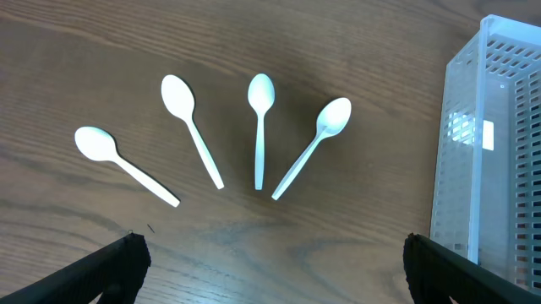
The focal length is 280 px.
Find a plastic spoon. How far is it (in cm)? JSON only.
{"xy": [177, 95], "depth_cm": 36.5}
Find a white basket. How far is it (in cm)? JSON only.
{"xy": [485, 226], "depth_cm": 35.6}
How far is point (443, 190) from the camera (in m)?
0.345
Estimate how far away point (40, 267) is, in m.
0.308
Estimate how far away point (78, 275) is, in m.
0.064
